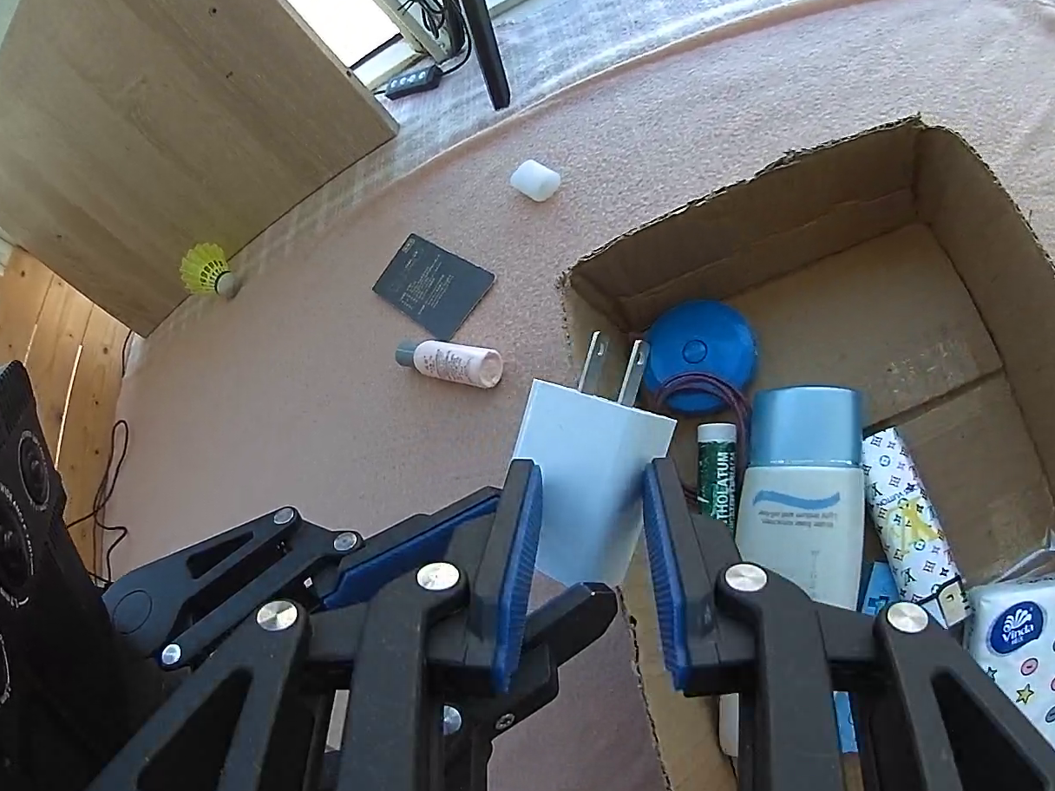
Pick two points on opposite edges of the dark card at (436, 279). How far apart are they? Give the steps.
True size ≈ 5.1 cm
Opposite edges: (408, 318), (455, 254)
Apparent size = √((455 − 408)² + (318 − 254)²) = 79 px
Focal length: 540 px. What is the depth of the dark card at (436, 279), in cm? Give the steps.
Depth = focal length × true size / apparent size = 540 × 5.1 / 79 = 34.9 cm
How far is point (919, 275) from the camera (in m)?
0.199
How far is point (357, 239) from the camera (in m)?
0.391
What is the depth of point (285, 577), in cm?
11.3
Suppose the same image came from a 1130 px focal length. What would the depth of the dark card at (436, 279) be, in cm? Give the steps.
Depth = focal length × true size / apparent size = 1130 × 5.1 / 79 = 72.9 cm
